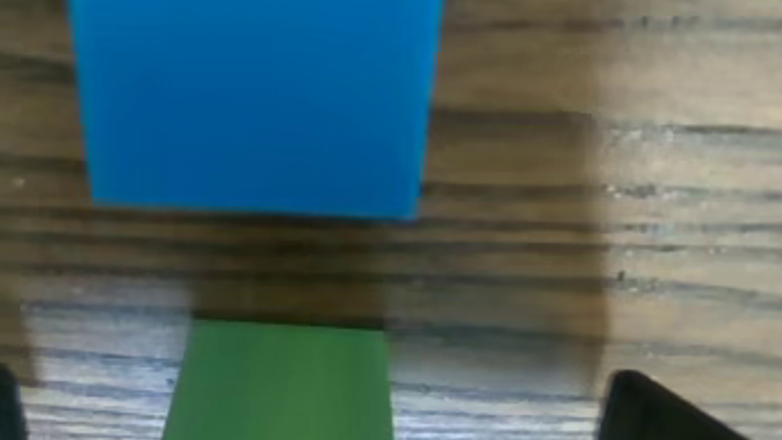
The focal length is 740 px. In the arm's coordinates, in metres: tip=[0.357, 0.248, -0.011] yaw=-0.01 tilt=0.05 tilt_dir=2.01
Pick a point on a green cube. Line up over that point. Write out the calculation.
Green cube: pixel (273, 420)
Spot straight below the gripper: (309, 405)
Gap right in the image ~ -0.003 m
Gap up in the image ~ 0.008 m, after correcting for the viewing angle (in raw pixels, the point is below the landing spot)
Image right, in the arm's axes = (cos(yaw), sin(yaw)) = (cos(-0.01), sin(-0.01)) = (1.000, -0.010)
Image up, in the arm's axes = (-sin(yaw), cos(yaw)) = (0.010, 1.000)
Move = gap right * image right + gap up * image up = -0.003 * (1.000, -0.010) + 0.008 * (0.010, 1.000) = (-0.003, 0.008) m
New position = tip + move = (0.357, 0.248) + (-0.003, 0.008) = (0.354, 0.256) m
Length of the move = sqrt((-0.003)**2 + 0.008**2) = 0.009 m
Lined up before moving (within 0.02 m)? 0.009 < 0.02, so yes
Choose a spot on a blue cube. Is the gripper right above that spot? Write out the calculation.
Blue cube: pixel (255, 23)
Spot straight below the gripper: (309, 405)
Gap right in the image ~ -0.004 m
Gap up in the image ~ 0.057 m
Image right, in the arm's axes = (cos(yaw), sin(yaw)) = (cos(-0.01), sin(-0.01)) = (1.000, -0.010)
Image up, in the arm's axes = (-sin(yaw), cos(yaw)) = (0.010, 1.000)
Move = gap right * image right + gap up * image up = -0.004 * (1.000, -0.010) + 0.057 * (0.010, 1.000) = (-0.003, 0.057) m
New position = tip + move = (0.357, 0.248) + (-0.003, 0.057) = (0.354, 0.305) m
Length of the move = sqrt((-0.003)**2 + 0.057**2) = 0.057 m
Lined up (within 0.02 m)? 0.057 >= 0.02, so no
